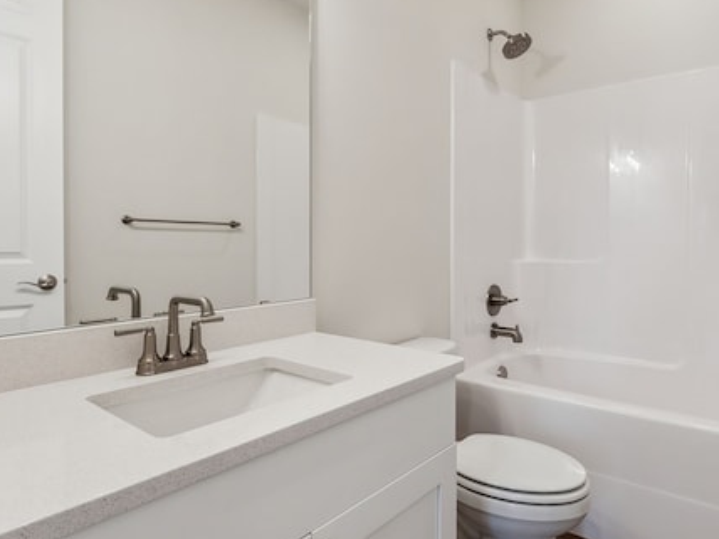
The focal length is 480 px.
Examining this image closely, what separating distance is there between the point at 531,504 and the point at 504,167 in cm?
167

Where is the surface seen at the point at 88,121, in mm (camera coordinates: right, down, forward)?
(-589, -329, 1098)

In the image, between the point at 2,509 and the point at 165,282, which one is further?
the point at 165,282

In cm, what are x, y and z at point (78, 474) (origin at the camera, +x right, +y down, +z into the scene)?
(-34, 25, 63)

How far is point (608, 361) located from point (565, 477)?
1.16 meters

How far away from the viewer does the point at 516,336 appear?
2341 millimetres

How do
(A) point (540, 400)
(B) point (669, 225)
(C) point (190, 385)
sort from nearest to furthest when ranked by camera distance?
(C) point (190, 385) → (A) point (540, 400) → (B) point (669, 225)

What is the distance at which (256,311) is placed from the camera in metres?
1.38

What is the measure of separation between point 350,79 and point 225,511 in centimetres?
136

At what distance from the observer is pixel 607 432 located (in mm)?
1671

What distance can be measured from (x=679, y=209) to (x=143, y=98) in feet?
7.35

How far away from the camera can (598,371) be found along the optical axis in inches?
92.0

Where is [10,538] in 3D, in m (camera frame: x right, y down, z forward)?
(-0.34, 0.26, 0.53)

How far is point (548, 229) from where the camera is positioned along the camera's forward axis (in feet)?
8.33

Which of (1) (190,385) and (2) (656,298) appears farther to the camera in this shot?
(2) (656,298)

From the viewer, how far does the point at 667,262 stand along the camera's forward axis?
7.03 feet

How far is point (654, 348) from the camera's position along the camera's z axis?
7.19 feet

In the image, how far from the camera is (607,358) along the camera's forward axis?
91.8 inches

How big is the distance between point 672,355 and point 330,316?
1682mm

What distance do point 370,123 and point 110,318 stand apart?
3.41ft

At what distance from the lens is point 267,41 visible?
141 cm

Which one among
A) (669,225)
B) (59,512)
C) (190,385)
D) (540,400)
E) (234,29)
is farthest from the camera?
(669,225)
